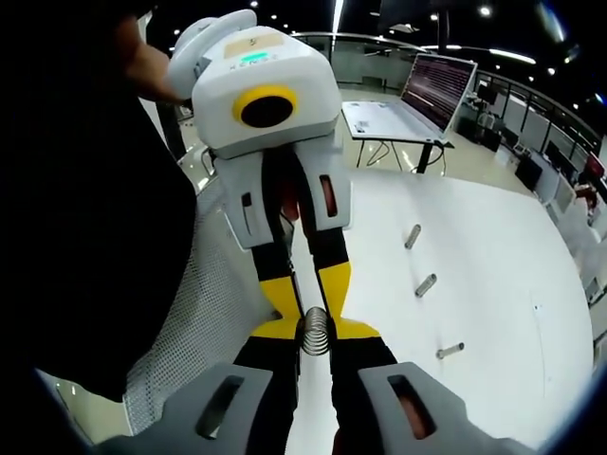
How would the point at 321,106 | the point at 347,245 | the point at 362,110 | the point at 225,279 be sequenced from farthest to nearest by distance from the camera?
the point at 362,110 > the point at 347,245 > the point at 225,279 > the point at 321,106

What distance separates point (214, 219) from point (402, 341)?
1.038ft

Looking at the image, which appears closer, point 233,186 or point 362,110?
point 233,186

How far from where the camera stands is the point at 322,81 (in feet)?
0.22

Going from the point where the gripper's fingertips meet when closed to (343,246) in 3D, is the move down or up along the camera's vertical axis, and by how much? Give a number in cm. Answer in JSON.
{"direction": "up", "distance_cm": 5.2}

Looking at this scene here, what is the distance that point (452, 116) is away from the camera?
0.33 meters

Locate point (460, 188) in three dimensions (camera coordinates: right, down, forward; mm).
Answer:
(484, -141, 510)

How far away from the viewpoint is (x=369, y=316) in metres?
0.28

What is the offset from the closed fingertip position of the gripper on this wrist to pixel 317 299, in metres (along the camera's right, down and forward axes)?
(0.005, 0.043, 0.174)

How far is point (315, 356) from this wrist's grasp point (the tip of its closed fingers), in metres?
0.16

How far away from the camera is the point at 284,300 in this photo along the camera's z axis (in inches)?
4.82

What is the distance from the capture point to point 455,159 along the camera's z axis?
7.624 feet

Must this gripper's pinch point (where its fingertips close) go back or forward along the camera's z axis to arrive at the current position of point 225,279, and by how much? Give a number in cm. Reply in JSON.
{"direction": "forward", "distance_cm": 11.5}

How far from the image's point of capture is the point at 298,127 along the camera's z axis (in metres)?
0.09

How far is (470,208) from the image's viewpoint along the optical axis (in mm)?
445

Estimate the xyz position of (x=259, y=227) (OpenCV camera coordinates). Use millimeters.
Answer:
(-32, -2, 120)

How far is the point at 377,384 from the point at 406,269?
32.0cm

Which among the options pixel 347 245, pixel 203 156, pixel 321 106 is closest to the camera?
pixel 321 106

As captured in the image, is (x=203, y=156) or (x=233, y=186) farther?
(x=203, y=156)

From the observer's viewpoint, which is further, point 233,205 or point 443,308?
point 443,308

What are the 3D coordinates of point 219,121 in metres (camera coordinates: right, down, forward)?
(-0.041, -0.049, 0.074)

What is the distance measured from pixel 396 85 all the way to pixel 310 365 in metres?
6.03

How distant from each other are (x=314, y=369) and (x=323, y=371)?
13mm

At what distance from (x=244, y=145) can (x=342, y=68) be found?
6.16 m

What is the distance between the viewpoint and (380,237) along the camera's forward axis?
0.38m

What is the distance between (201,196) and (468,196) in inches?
26.83

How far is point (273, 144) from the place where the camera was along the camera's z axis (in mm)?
110
